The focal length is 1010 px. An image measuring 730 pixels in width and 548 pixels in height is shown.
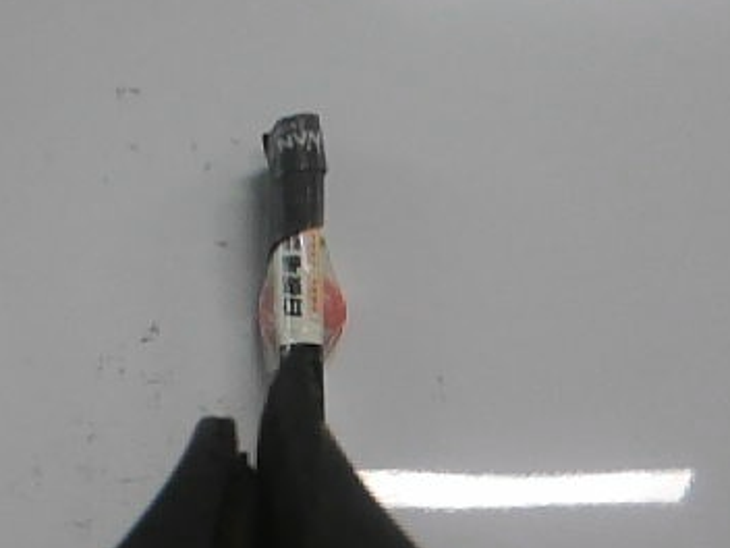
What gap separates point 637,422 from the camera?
35.7 centimetres

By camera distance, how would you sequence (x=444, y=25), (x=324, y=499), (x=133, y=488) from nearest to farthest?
(x=324, y=499)
(x=133, y=488)
(x=444, y=25)

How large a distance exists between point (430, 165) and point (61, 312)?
0.471 feet

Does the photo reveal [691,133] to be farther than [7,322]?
Yes

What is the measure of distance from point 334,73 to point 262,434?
10.85 inches

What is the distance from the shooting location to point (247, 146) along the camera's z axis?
373 mm

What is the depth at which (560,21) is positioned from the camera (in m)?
0.39

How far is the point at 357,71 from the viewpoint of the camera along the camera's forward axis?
0.38 meters

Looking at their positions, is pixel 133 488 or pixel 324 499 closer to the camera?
pixel 324 499

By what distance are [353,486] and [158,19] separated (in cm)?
31.2

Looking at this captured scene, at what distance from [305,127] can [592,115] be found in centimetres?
11.0

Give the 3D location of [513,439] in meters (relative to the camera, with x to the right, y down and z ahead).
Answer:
(0.050, 0.056, 0.353)

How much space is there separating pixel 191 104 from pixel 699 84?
0.617 feet

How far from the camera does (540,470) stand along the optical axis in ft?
1.15

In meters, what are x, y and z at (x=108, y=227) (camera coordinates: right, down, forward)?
(-0.092, -0.017, 0.360)

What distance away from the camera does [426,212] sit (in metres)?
0.37

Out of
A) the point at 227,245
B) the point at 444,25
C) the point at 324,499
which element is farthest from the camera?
the point at 444,25

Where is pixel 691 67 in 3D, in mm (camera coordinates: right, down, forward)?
(120, -77, 392)

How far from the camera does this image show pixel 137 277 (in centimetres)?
35.7

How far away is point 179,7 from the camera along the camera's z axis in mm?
384

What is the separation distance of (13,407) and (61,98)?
11.6cm

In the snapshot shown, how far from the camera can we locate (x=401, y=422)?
35.1 centimetres

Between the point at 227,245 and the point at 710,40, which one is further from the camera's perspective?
the point at 710,40
